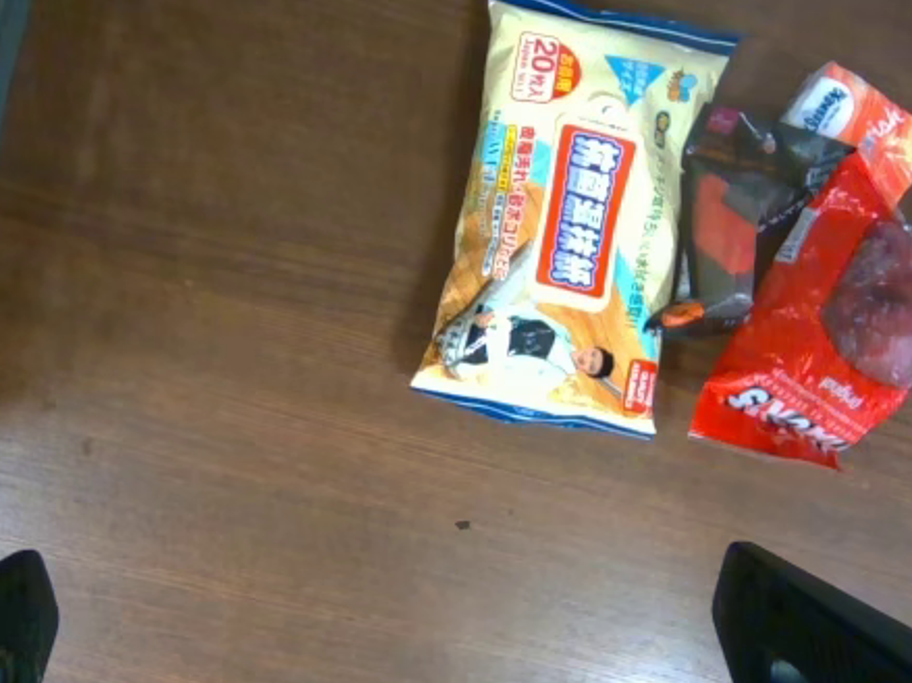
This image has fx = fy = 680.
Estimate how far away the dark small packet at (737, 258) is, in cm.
37.3
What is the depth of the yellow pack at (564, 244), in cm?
36.5
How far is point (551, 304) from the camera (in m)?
0.346
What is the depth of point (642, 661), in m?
0.387
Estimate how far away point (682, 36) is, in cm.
36.4
